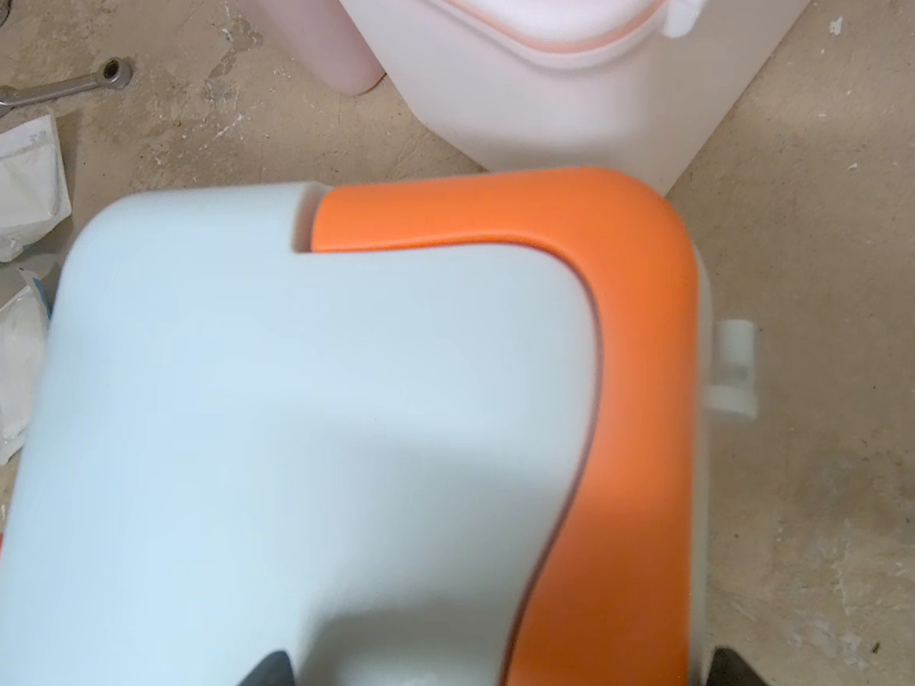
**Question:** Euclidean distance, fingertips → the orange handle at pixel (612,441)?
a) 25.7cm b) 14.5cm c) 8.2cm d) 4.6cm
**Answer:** d)

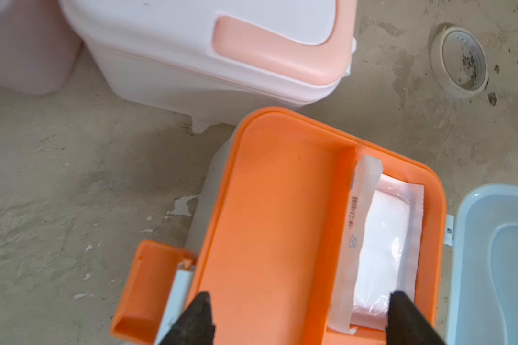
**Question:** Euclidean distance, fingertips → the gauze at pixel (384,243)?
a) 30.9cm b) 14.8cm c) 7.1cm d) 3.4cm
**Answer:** b)

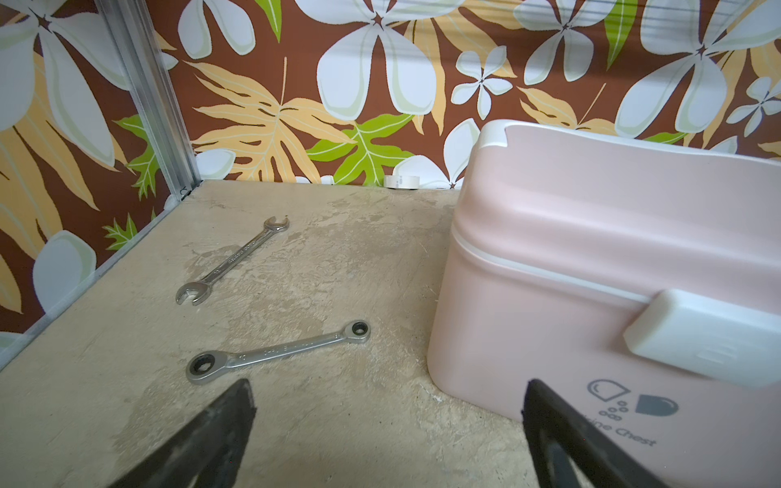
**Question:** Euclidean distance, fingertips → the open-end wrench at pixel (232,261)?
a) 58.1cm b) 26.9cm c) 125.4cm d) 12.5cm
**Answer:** b)

